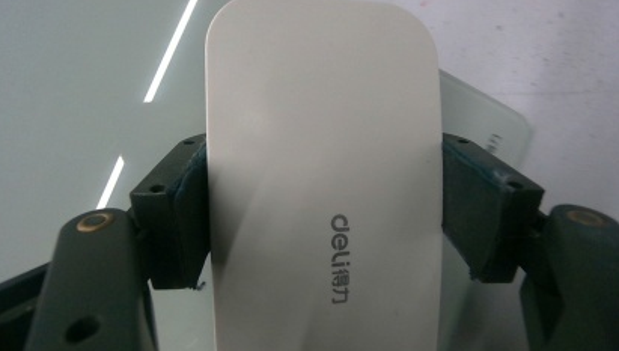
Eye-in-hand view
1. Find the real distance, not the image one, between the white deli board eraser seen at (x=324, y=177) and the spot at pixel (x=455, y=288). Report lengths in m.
0.081 meters.
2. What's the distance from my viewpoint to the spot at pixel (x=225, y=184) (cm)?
8.3 centimeters.
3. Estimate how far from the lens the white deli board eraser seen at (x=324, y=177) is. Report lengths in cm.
8.5 centimeters.
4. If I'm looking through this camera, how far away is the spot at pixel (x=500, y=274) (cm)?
7.2 centimeters.
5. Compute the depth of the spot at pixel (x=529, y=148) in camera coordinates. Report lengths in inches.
5.1 inches.
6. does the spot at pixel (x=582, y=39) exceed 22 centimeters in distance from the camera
No.
